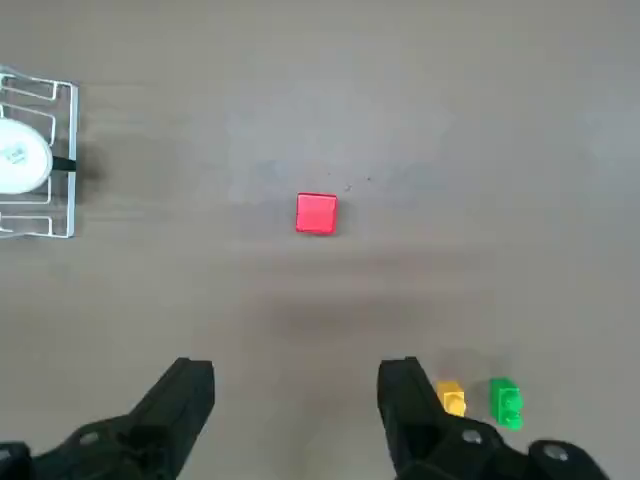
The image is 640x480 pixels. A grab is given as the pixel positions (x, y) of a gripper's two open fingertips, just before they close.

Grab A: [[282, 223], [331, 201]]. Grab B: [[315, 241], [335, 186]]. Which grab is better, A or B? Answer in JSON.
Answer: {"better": "B", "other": "finger_hits_object"}

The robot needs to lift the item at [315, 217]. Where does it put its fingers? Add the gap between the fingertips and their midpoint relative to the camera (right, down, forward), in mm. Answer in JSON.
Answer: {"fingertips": [[291, 211], [342, 214]], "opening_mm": 74, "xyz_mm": [-9, -45, 561]}

